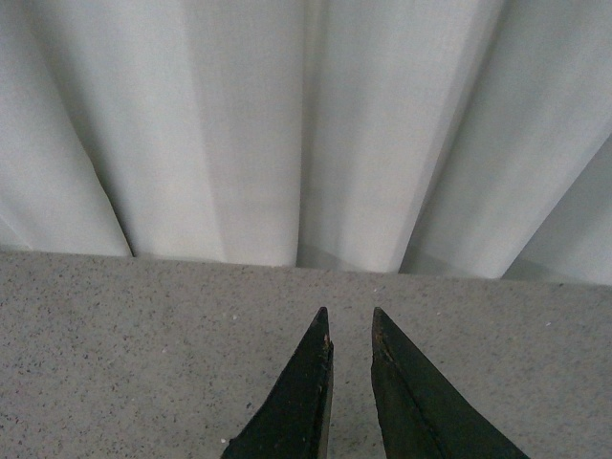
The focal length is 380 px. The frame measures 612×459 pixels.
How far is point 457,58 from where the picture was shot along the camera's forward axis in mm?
220

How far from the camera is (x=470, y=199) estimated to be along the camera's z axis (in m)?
0.359

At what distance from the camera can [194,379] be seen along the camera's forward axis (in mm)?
305

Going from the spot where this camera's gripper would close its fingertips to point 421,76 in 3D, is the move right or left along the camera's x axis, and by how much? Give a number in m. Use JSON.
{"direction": "right", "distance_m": 0.063}

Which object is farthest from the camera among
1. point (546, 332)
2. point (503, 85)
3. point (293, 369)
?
point (546, 332)

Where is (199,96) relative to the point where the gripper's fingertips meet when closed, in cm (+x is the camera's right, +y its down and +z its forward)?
(-7.5, -10.9, 13.6)

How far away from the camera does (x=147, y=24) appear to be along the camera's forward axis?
215mm

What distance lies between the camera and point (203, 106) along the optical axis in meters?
0.242

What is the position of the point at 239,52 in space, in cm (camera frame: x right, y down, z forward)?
(-3.8, -10.4, 21.6)

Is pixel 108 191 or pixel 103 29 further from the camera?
pixel 108 191

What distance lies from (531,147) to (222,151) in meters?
0.235

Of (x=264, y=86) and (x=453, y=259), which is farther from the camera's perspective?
(x=453, y=259)

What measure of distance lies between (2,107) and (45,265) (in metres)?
0.174

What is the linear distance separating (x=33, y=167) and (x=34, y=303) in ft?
0.429

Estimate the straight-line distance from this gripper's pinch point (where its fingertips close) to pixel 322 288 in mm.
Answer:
270

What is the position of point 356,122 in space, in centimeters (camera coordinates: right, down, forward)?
(3.7, -8.2, 28.0)

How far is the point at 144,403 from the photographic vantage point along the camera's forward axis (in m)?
0.292

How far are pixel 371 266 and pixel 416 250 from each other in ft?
0.274

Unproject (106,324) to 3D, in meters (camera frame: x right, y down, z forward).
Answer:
(-0.175, 0.079, 0.332)

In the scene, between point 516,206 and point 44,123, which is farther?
point 516,206

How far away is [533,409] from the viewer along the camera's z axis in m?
0.305

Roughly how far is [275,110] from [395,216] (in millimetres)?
139

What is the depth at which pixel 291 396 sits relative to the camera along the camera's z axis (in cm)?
6.9

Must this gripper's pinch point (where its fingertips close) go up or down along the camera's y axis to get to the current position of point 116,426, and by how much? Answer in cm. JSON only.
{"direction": "down", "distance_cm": 12.1}

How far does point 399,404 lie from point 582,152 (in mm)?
286

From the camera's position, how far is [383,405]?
7.7 cm

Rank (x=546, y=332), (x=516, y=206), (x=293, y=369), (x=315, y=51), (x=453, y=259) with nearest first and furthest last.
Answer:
(x=293, y=369), (x=315, y=51), (x=516, y=206), (x=546, y=332), (x=453, y=259)
